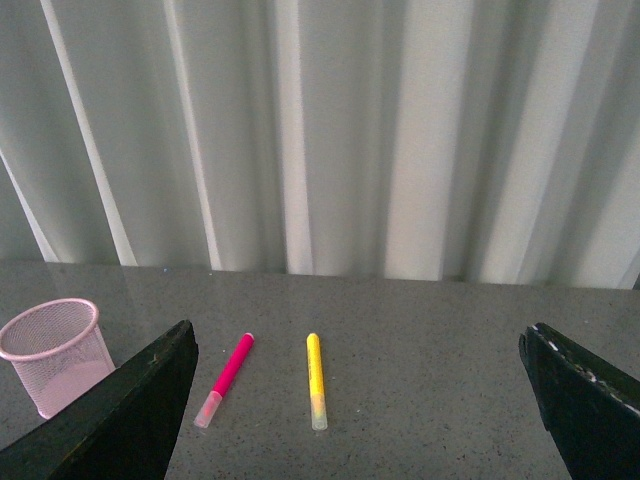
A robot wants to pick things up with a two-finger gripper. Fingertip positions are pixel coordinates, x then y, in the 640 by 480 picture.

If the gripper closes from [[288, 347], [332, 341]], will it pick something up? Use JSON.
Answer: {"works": false, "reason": "off_balance"}

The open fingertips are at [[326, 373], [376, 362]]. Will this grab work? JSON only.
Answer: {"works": false, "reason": "misses"}

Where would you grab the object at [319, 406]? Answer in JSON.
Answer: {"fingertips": [[300, 377], [331, 375]]}

